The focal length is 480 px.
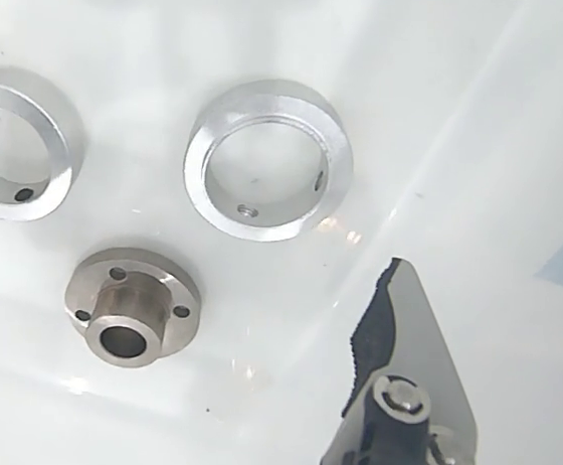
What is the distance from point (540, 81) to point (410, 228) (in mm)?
57

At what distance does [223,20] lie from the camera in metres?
0.137

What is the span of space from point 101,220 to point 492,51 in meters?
0.132

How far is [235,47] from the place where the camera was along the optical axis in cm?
14.1

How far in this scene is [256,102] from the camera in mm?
139

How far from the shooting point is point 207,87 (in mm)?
147

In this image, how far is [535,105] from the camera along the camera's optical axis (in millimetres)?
161

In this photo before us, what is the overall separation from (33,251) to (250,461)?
16.8 cm

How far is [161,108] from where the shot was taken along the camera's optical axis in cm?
14.9

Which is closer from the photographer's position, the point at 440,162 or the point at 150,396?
the point at 440,162

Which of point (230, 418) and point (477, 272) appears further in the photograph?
point (230, 418)

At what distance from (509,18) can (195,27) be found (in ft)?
0.273

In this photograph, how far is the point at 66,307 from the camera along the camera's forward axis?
0.605ft

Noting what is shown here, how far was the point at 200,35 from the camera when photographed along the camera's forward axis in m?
0.138

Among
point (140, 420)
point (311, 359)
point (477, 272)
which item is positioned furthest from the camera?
point (140, 420)

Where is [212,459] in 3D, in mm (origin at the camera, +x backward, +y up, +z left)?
(-264, -126, 36)

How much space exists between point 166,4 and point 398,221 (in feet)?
0.343

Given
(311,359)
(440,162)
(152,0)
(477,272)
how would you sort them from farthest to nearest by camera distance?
(311,359), (477,272), (440,162), (152,0)

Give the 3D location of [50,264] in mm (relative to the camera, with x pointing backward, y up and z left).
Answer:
(-181, -13, 92)

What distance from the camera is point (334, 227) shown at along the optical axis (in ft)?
0.592

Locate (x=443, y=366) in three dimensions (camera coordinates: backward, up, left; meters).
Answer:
(-0.106, -0.026, -0.031)

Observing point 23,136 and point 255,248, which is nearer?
point 23,136
